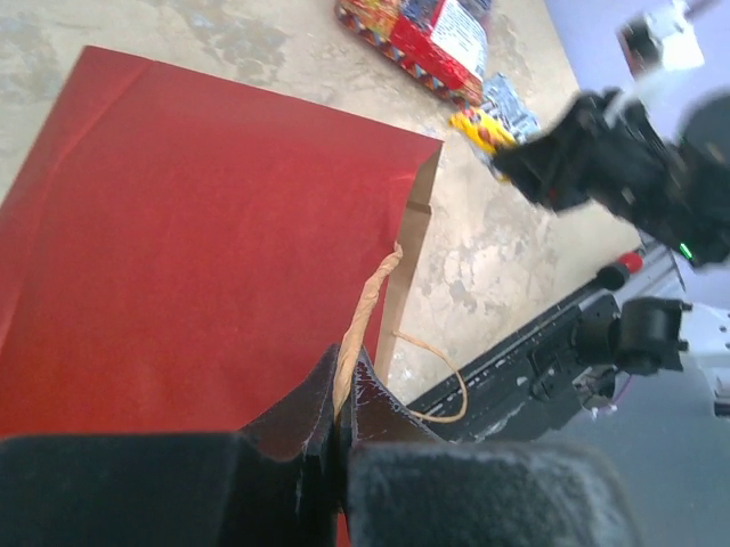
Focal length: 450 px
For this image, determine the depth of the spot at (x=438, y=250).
54.7 cm
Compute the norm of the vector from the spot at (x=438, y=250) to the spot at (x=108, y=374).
40.3 cm
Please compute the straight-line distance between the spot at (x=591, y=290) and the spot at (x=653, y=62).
42.5 cm
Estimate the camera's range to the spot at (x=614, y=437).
63.3 cm
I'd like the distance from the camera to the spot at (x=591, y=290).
66.5 cm
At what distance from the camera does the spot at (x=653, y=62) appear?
30.0 cm
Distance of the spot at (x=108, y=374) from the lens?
21.4 cm
